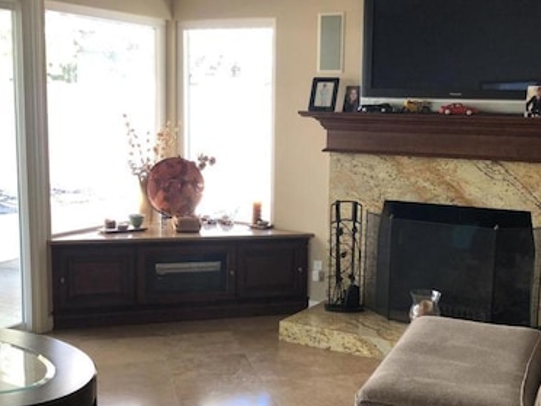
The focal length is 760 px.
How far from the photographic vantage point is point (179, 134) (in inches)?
233

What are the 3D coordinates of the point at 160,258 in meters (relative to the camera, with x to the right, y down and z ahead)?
(-0.75, 0.38, 5.26)

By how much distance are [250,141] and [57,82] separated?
144cm

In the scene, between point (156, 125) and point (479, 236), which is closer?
point (479, 236)

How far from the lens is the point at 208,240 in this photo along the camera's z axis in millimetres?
5285

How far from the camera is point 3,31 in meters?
4.78

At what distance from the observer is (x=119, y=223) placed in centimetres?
556

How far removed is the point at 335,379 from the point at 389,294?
923 mm

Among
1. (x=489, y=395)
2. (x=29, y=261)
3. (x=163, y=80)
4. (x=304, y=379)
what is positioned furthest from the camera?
(x=163, y=80)

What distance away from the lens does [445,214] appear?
15.7 ft

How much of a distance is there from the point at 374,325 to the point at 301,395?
0.98 metres

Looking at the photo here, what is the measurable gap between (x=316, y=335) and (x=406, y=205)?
3.40 ft

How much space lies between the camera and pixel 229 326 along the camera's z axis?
5203mm

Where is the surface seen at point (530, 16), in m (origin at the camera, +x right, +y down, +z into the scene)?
(1.52, -1.09, 4.39)

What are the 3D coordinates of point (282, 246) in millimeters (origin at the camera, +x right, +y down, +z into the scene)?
(91, 313, 5444)

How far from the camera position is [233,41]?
5.75 metres

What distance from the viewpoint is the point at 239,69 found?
576 cm

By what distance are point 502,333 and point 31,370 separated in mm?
1991

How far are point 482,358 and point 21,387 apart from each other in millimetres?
1763

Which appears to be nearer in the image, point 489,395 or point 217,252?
point 489,395

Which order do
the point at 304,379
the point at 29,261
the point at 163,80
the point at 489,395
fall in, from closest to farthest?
the point at 489,395 → the point at 304,379 → the point at 29,261 → the point at 163,80

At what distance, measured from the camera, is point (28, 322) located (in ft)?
16.5

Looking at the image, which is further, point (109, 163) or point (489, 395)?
point (109, 163)
